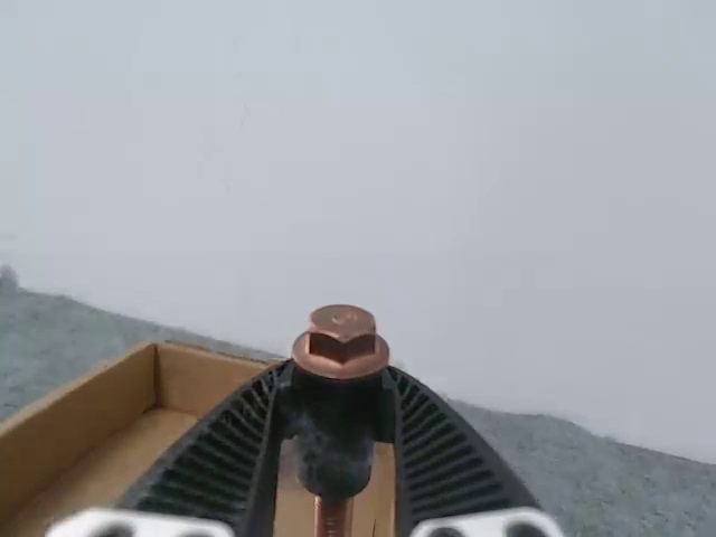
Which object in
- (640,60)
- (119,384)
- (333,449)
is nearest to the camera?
(333,449)

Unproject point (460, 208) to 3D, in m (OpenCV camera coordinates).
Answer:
(0.068, -0.045, 0.375)

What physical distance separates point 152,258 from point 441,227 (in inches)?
9.21

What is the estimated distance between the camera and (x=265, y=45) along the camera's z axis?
37.2 centimetres

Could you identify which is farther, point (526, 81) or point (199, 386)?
point (526, 81)

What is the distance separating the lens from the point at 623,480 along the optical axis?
332 mm

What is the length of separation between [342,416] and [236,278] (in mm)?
314

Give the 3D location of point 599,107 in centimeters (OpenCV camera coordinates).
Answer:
(16.0, -11.2, 35.2)

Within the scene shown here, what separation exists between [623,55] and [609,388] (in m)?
0.24

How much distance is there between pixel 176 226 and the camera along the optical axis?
0.41 m

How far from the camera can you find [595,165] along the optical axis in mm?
361

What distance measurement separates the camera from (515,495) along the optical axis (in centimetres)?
8.3

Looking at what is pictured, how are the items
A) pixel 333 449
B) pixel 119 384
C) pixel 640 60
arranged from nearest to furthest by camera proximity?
pixel 333 449 → pixel 119 384 → pixel 640 60

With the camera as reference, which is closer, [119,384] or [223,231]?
[119,384]

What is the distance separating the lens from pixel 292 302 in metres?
0.40

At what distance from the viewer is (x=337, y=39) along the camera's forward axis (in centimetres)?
36.5

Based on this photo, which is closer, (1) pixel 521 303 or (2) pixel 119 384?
(2) pixel 119 384

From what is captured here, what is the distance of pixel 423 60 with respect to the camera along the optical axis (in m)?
0.36

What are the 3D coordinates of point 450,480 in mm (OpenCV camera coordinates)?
(14, 36, 85)

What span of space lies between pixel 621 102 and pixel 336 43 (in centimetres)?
20.5

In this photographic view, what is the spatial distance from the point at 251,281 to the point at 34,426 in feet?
0.69

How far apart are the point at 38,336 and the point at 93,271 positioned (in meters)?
0.07

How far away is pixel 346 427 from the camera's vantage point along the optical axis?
11.2 centimetres
